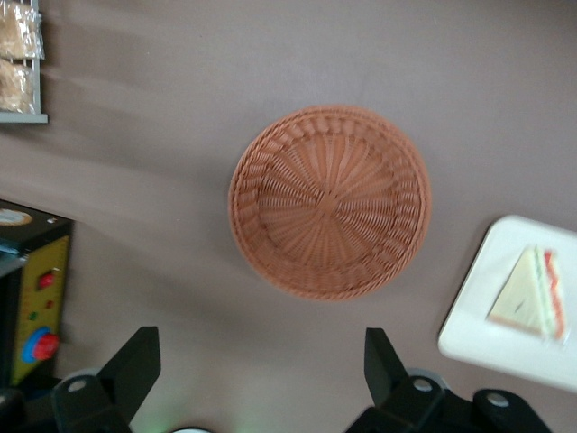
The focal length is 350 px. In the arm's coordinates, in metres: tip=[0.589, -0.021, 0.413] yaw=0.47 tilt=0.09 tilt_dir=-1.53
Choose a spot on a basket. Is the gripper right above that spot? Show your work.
Basket: pixel (329, 196)
Where the gripper would land: (290, 192)
Error right in the image: about 0.060 m
Error up in the image: about -0.005 m
Image right, in the arm's axes = (cos(yaw), sin(yaw)) = (cos(0.47), sin(0.47)) = (0.892, 0.453)
Image up, in the arm's axes = (-sin(yaw), cos(yaw)) = (-0.453, 0.892)
Move = error right * image right + error up * image up = 0.060 * (0.892, 0.453) + (-0.005) * (-0.453, 0.892) = (0.056, 0.023) m
Target = tip + move = (0.589, -0.021) + (0.056, 0.023) = (0.645, 0.002) m
Distance to move = sqrt(0.056^2 + 0.023^2) = 0.061 m
Lined up (within 0.02 m)? 0.061 >= 0.02, so no
